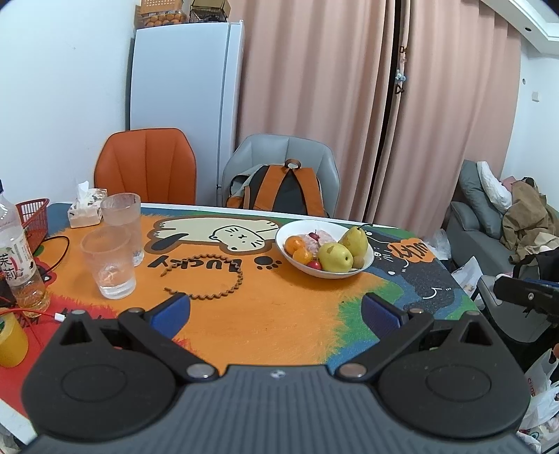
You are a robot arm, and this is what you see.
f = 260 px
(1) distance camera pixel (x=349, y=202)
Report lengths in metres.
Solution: Looking through the camera, pixel (x=349, y=202) is about 1.859 metres away.
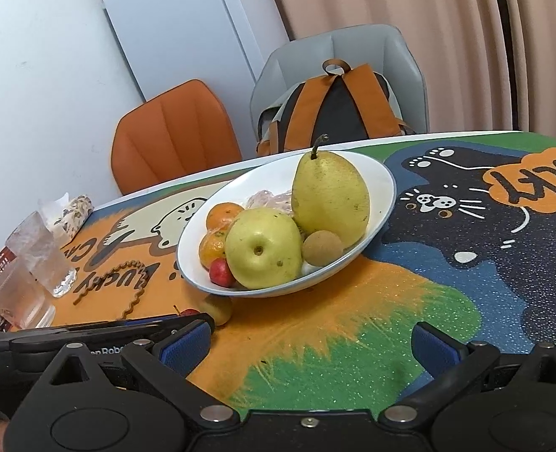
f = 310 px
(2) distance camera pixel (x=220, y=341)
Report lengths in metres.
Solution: Looking through the camera, pixel (x=220, y=341) is about 0.231 metres away.
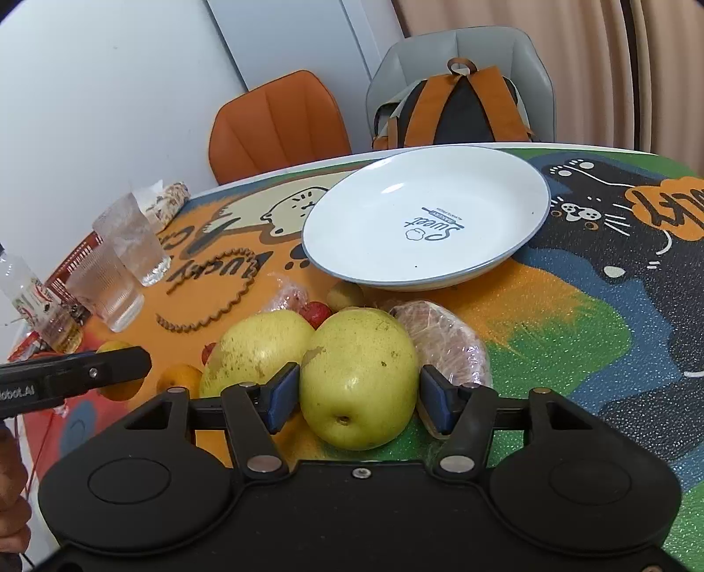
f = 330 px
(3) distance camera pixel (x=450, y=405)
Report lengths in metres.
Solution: Looking through the camera, pixel (x=450, y=405) is about 0.098 metres away.
